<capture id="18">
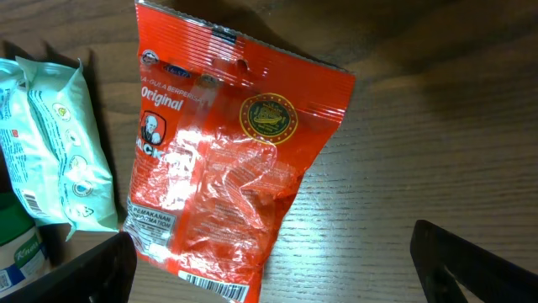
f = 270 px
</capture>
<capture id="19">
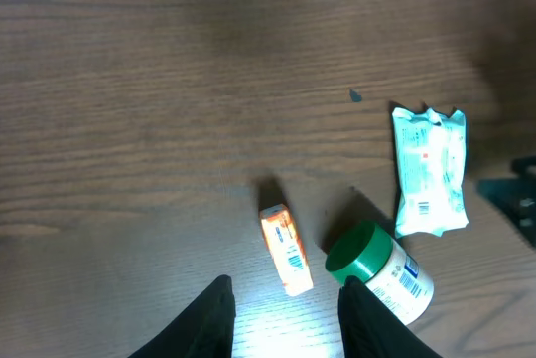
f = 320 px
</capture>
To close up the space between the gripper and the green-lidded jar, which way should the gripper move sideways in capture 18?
left

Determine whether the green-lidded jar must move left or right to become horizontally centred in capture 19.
left

